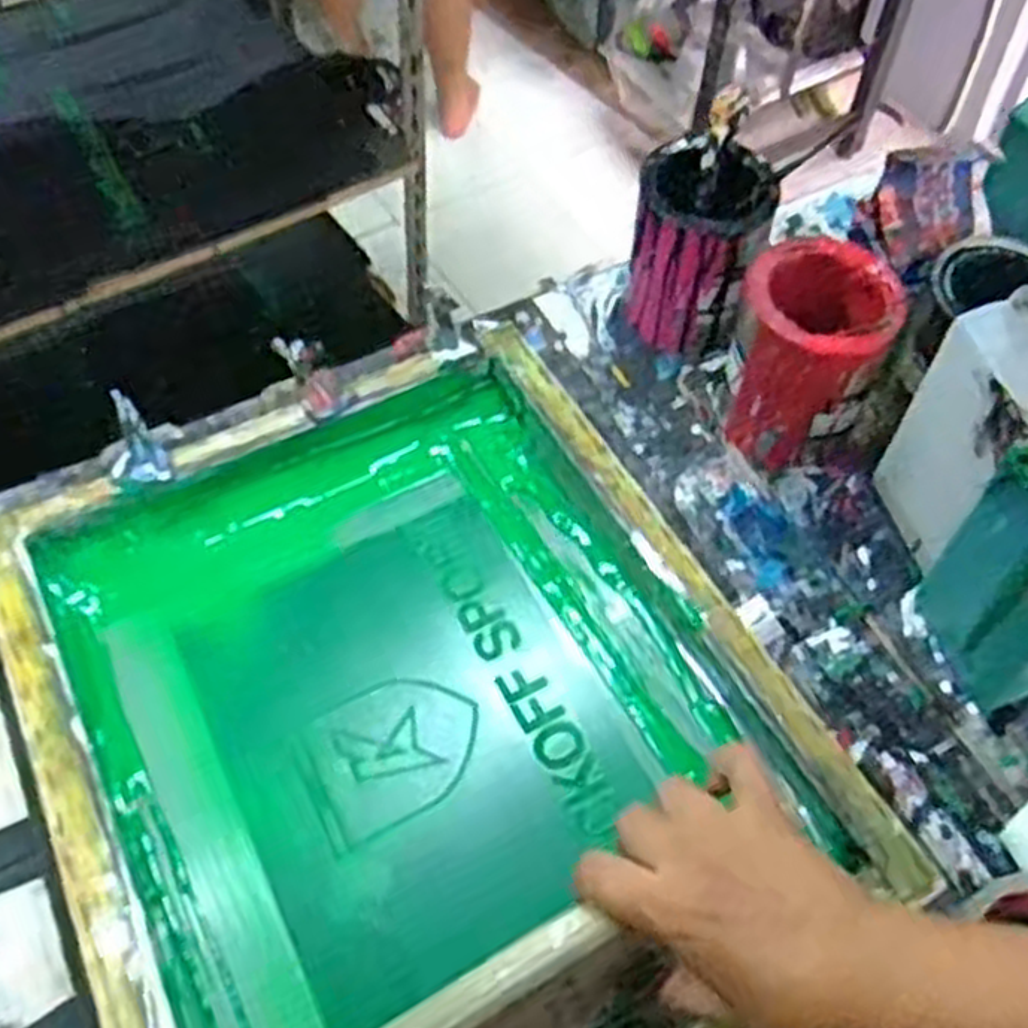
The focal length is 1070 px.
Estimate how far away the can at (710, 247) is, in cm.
87.1
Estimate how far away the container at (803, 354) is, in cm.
80.1
